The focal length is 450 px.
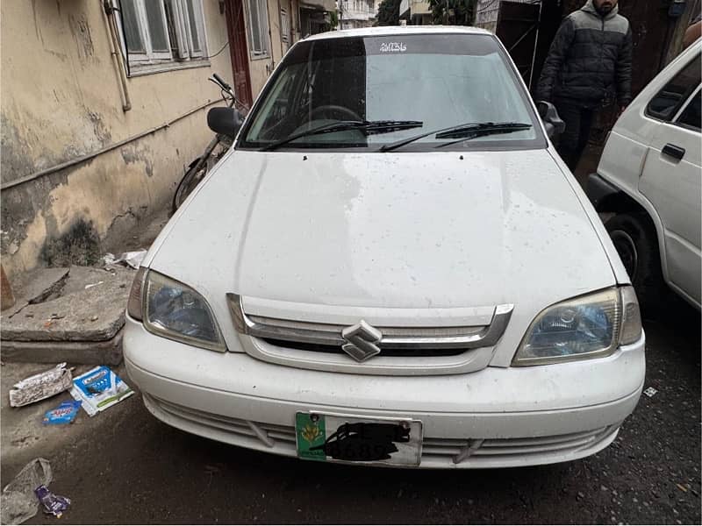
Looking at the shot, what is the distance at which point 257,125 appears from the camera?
7.85 feet

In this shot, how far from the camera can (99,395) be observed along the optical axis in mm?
2215

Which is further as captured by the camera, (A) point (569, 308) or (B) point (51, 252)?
(B) point (51, 252)

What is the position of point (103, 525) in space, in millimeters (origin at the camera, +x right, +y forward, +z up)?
(-898, 1617, -952)

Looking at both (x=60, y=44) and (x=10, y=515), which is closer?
(x=10, y=515)

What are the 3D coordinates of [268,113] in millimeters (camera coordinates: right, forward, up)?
(-447, 2434, 815)

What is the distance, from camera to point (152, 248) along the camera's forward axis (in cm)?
167

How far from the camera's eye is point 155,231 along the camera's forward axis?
4195 mm

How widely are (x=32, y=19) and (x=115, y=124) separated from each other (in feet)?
3.26

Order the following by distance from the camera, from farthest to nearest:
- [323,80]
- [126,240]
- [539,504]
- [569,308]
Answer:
[126,240], [323,80], [539,504], [569,308]

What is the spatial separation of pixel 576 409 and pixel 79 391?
2.23 meters

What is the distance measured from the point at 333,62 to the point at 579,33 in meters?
2.58

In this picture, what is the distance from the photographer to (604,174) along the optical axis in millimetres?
2975

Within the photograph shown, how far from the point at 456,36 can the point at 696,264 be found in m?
1.70

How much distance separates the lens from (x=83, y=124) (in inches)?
134

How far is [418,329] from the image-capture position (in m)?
1.34

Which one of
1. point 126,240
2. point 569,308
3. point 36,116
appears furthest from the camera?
point 126,240

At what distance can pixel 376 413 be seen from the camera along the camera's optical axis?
1.32m

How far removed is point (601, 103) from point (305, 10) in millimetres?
15869

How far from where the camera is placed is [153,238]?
407 cm

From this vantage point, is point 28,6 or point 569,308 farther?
point 28,6

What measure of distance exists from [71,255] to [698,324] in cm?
425

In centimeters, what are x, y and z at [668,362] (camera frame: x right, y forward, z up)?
(175, 246, -55)
